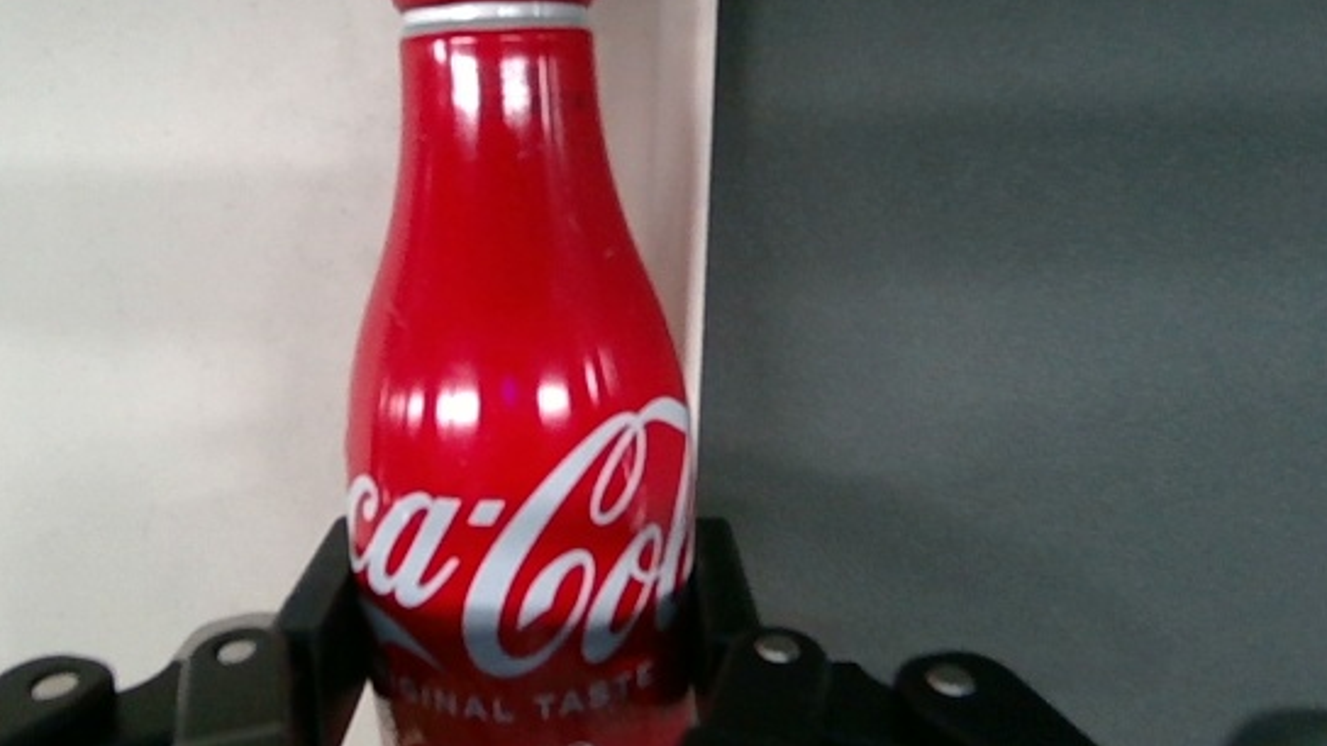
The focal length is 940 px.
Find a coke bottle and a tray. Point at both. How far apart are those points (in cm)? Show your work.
Coke bottle: at (523, 449), depth ≈ 11.4 cm
Tray: at (93, 108), depth ≈ 17.5 cm
Offset across the image ≈ 9.8 cm
Depth offset = 17.5 − 11.4 = 6.1 cm
Straight-line distance = √(offset across the image² + depth offset²) = √(9.8² + 6.1²) = 11.5 cm
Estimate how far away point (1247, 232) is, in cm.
17.2
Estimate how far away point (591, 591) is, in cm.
11.7
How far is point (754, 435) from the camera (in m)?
0.182
